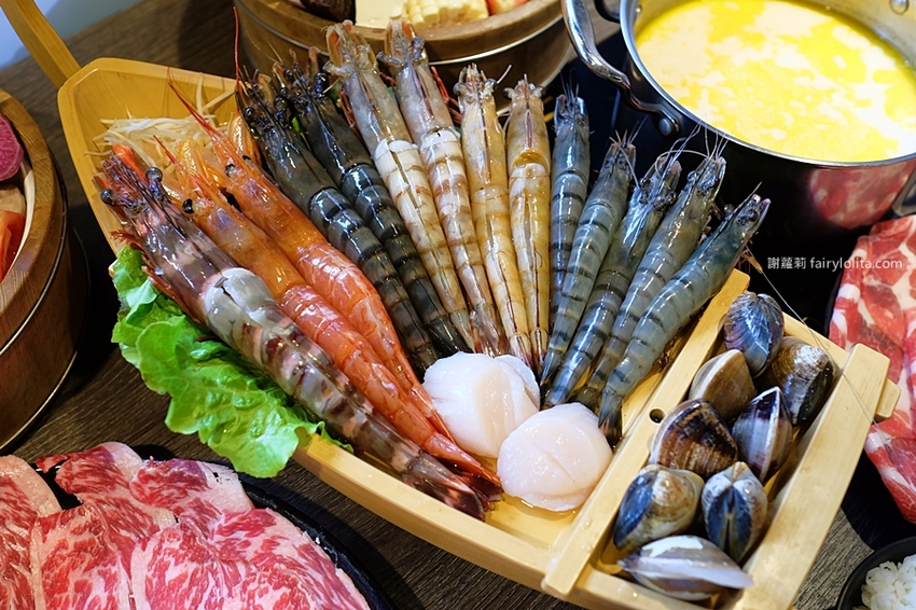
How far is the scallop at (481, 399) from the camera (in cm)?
39.7
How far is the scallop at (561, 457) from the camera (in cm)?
38.4
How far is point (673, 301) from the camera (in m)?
0.396
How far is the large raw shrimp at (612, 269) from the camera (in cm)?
41.6
